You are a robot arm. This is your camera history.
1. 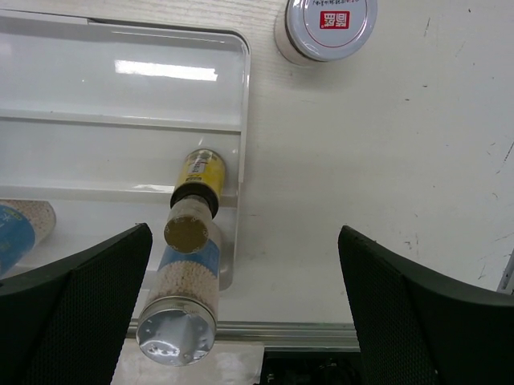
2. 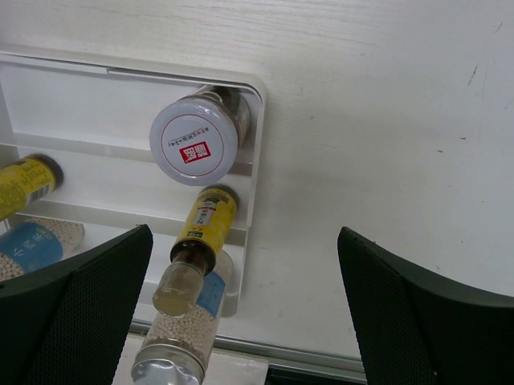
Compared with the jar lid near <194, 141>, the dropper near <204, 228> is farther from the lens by 0.044 m.
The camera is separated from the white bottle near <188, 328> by 0.267 m.
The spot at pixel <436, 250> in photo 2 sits 0.345 m from the camera.
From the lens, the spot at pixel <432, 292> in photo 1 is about 0.073 m away.
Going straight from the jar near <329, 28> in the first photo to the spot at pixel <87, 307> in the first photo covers 0.220 m.
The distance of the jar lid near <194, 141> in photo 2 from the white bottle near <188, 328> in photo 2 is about 0.160 m.
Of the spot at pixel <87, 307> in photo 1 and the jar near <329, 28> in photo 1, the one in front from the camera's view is the spot at pixel <87, 307> in photo 1.
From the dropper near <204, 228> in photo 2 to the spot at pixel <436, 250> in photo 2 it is 0.258 m.
